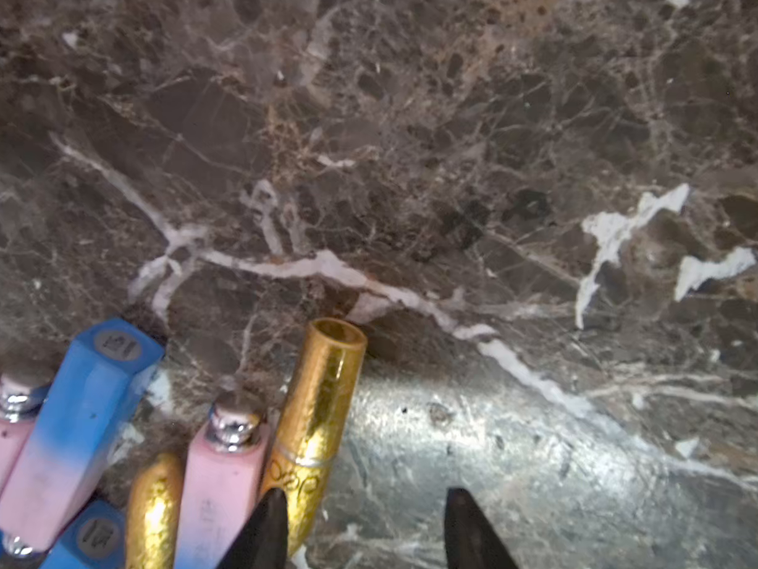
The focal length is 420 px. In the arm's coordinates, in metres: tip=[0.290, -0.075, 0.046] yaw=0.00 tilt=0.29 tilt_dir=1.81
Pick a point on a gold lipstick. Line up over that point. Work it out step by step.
Gold lipstick: pixel (312, 423)
Spot straight below the gripper: (375, 420)
Error right in the image ≈ -0.016 m
Error up in the image ≈ 0.009 m
Image right, in the arm's axes = (cos(yaw), sin(yaw)) = (cos(0.00), sin(0.00)) = (1.000, 0.000)
Image up, in the arm's axes = (-sin(yaw), cos(yaw)) = (0.000, 1.000)
Move = error right × image right + error up × image up = -0.016 × (1.000, 0.000) + 0.009 × (0.000, 1.000) = (-0.016, 0.009) m
Goal = tip + move = (0.290, -0.075) + (-0.016, 0.009) = (0.274, -0.066) m
Distance to move = √((-0.016)² + 0.009²) = 0.018 m
Already lined up (within 0.02 m)? 0.018 < 0.02, so yes
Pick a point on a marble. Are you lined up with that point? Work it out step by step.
Marble: pixel (217, 122)
Spot straight below the gripper: (375, 420)
Error right in the image ≈ -0.045 m
Error up in the image ≈ 0.085 m
Image right, in the arm's axes = (cos(yaw), sin(yaw)) = (cos(0.00), sin(0.00)) = (1.000, 0.000)
Image up, in the arm's axes = (-sin(yaw), cos(yaw)) = (0.000, 1.000)
Move = error right × image right + error up × image up = -0.045 × (1.000, 0.000) + 0.085 × (0.000, 1.000) = (-0.045, 0.085) m
Goal = tip + move = (0.290, -0.075) + (-0.045, 0.085) = (0.245, 0.010) m
Distance to move = √((-0.045)² + 0.085²) = 0.096 m
Lined up (within 0.02 m)? 0.096 ≥ 0.02, so no
